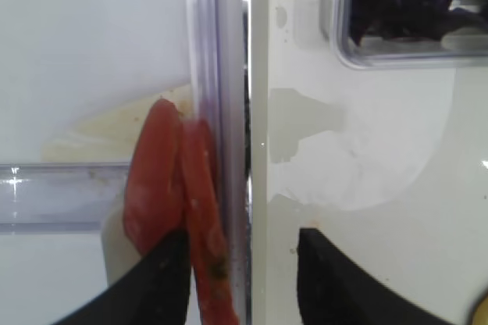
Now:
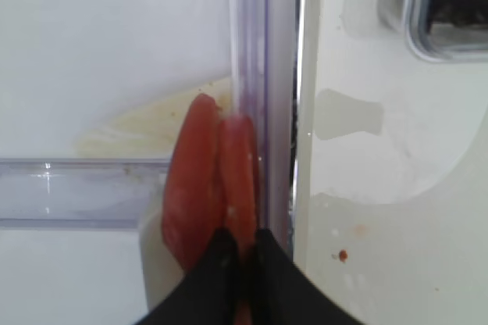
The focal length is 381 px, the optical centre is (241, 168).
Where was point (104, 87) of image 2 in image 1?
[69, 94]
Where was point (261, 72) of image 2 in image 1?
[216, 80]
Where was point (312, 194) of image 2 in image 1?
[269, 196]
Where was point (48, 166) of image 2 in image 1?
[14, 171]
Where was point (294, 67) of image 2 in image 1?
[245, 75]
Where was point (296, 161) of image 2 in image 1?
[250, 161]
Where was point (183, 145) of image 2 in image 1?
[142, 144]
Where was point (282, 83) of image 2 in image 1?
[237, 91]
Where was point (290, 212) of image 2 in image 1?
[246, 209]
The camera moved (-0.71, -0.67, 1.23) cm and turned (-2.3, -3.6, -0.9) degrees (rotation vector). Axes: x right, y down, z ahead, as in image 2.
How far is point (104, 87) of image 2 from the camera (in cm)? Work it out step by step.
In image 1: (69, 94)
Lens distortion: small
With the camera's turn undone = (69, 94) rotated by (2.3, 3.6, 0.9) degrees = (97, 78)
Parallax in y = 78 - 87 = -9 px, too small to triangulate
Depth: about 15.9 cm
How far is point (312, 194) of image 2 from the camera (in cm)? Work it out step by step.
In image 1: (269, 196)
Lens distortion: small
With the camera's turn undone = (269, 196) rotated by (2.3, 3.6, 0.9) degrees = (293, 181)
Parallax in x = 293 - 312 = -19 px
Pixels from centre = 293 - 241 = 52 px
Depth = (focal length * move right - pixels from centre * move ahead) / parallax = (381 * (-0.71) - 52 * 1.23) / (-19) = (-270.51 - 63.96) / (-19) = -334.47 / (-19) = 17.6 cm
